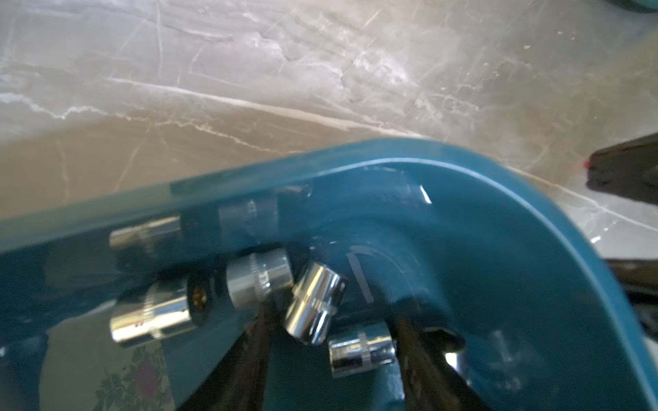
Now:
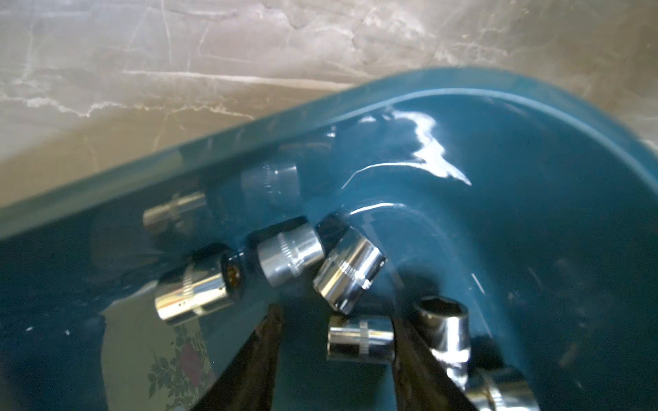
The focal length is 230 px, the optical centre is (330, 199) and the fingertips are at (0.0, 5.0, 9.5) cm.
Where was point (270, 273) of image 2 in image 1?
[236, 297]
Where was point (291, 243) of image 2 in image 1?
[261, 266]
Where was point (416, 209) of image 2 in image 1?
[388, 246]
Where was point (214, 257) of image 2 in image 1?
[181, 278]
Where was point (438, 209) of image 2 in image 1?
[408, 248]
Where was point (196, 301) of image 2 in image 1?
[155, 323]
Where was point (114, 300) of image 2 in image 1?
[65, 318]
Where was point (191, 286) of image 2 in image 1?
[152, 307]
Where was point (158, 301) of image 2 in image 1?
[114, 321]
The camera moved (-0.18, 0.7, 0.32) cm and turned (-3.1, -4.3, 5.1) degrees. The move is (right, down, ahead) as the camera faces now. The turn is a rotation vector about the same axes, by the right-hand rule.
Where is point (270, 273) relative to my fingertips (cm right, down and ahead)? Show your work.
Match in image 1: (236, 297)
Lens distortion: small, but non-square pixels can throw off triangulation
Estimated depth ≈ 8.5 cm
Right of the camera = (x − centre x) × depth ÷ focal length = (270 − 330) × 8.5 ÷ 230 = -2.2 cm
Down from the camera = (y − centre y) × depth ÷ focal length = (273 − 199) × 8.5 ÷ 230 = 2.7 cm
Offset = (right, down, depth) − fingertips = (-2.2, 2.7, 8.5) − (0.0, 5.0, 9.5) = (-2.2, -2.3, -1.0) cm
Between the fingers? no
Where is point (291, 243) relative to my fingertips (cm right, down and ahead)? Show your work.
Match in image 1: (261, 266)
Lens distortion: small, but non-square pixels can throw off triangulation
Estimated depth ≈ 8.6 cm
Right of the camera ≈ -1.5 cm
Down from the camera ≈ 1.5 cm
Offset = (right, down, depth) − fingertips = (-1.5, 1.5, 8.6) − (0.0, 5.0, 9.5) = (-1.5, -3.5, -0.9) cm
Between the fingers? no
